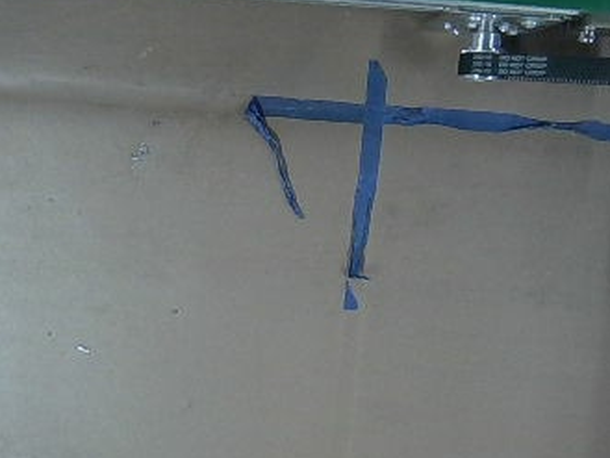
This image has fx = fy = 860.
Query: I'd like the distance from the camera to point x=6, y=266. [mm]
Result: 443 mm.
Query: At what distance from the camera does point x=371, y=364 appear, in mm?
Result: 461 mm.
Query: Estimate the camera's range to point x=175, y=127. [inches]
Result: 17.4 in.
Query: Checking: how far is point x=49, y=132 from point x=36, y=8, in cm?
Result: 6.2 cm.
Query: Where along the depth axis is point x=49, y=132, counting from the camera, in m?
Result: 0.438 m.
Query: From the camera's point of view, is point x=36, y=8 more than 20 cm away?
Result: Yes.
